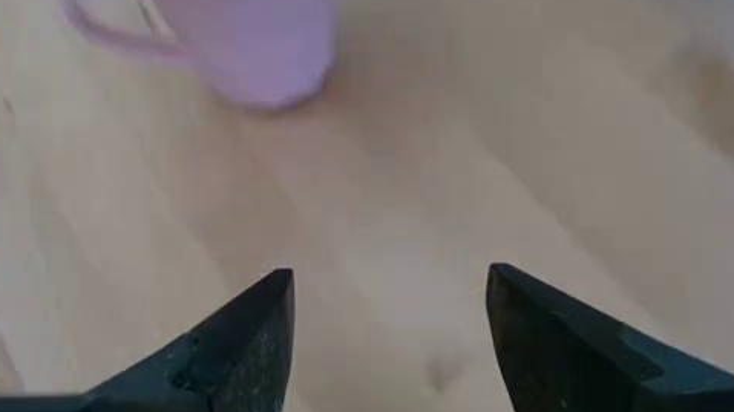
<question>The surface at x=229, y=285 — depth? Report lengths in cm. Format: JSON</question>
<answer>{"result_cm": 22.3}</answer>
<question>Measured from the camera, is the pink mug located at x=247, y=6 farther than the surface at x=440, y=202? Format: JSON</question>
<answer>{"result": false}</answer>
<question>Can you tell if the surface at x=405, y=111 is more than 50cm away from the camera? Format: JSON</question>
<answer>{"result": false}</answer>
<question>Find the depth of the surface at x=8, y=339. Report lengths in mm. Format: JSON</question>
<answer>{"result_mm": 211}</answer>
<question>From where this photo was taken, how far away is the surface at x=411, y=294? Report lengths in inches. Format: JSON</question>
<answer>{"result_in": 8.8}</answer>
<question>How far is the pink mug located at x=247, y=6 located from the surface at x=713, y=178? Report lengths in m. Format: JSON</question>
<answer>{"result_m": 0.232}</answer>
